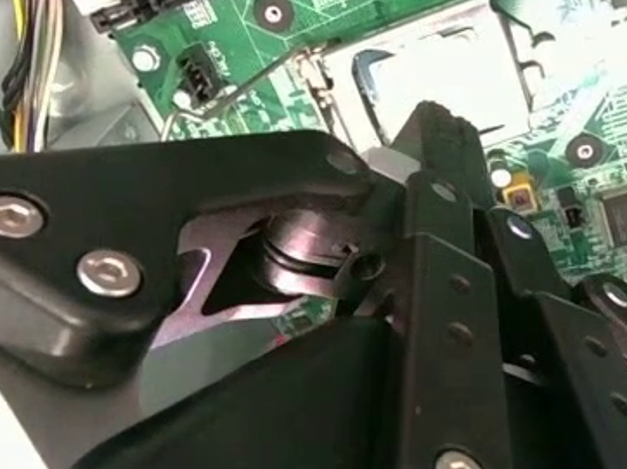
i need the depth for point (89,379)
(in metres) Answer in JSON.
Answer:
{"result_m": 0.076}
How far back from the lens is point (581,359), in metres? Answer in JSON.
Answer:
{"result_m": 0.088}
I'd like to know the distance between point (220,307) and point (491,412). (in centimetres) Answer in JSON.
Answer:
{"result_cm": 4.8}
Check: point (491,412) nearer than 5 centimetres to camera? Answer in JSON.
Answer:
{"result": false}
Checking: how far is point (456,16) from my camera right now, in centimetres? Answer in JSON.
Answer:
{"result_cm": 19.1}
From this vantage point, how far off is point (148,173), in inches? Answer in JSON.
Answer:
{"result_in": 3.6}
